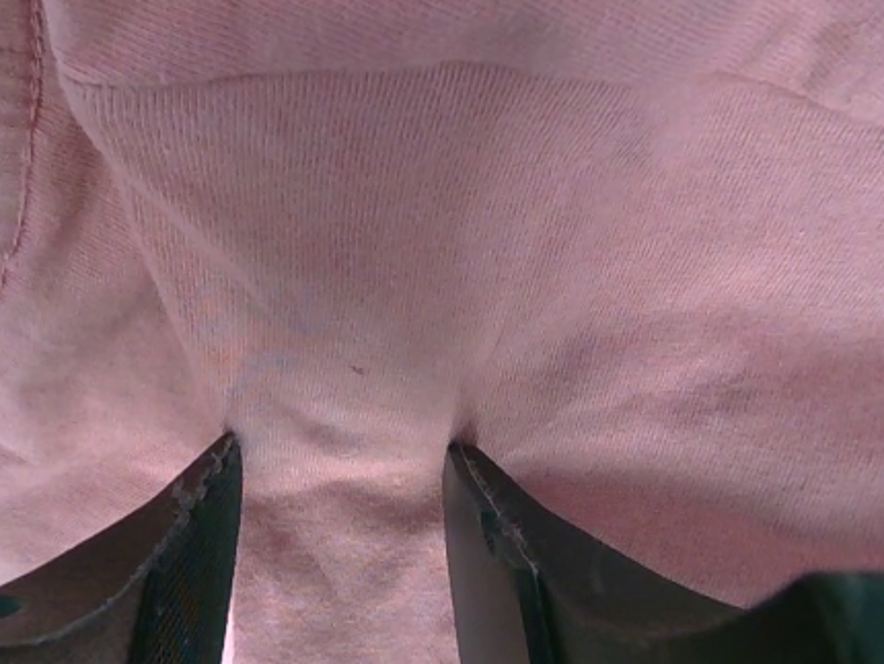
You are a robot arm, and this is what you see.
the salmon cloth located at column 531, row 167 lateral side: Right
